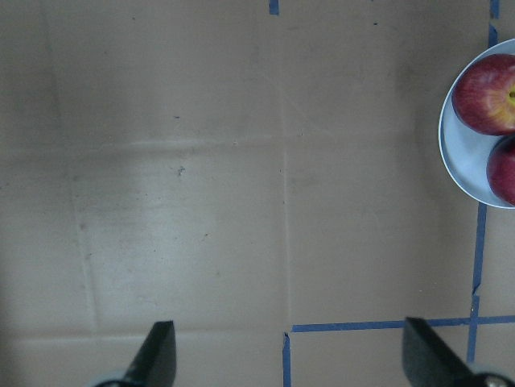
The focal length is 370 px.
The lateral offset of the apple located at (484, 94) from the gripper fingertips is 197 millimeters right.
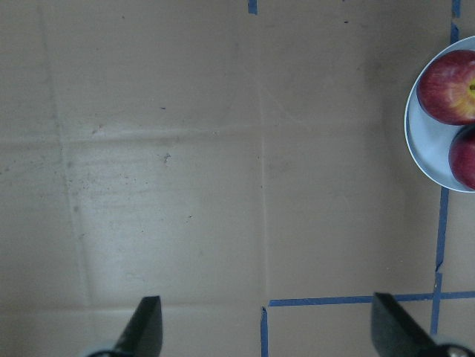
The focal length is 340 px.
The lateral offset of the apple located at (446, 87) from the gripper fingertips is 197 millimeters right.
